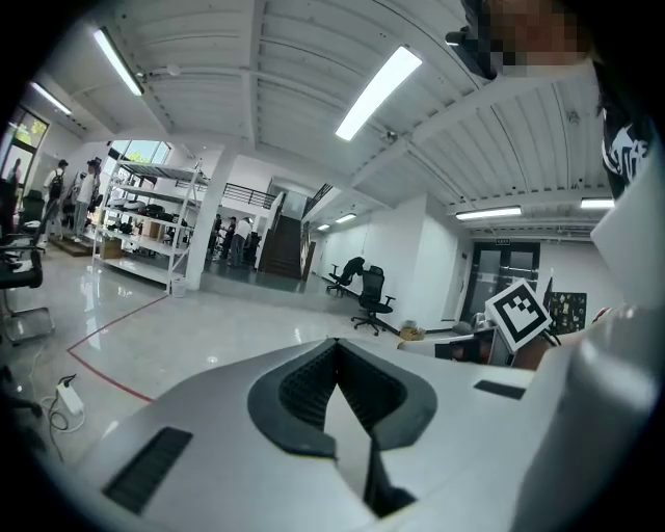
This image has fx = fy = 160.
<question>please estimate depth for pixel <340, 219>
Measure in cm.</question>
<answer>Pixel <340, 219> sits about 476.7 cm away.</answer>
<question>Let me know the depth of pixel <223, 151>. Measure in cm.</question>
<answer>Maybe 207.4 cm.</answer>
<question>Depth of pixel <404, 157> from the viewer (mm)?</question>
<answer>Roughly 1978 mm from the viewpoint.</answer>
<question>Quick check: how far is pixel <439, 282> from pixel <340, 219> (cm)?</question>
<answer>~325.6 cm</answer>
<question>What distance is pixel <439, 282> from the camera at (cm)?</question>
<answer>292.1 cm, roughly.</answer>
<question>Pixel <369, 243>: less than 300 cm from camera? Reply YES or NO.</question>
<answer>NO.</answer>
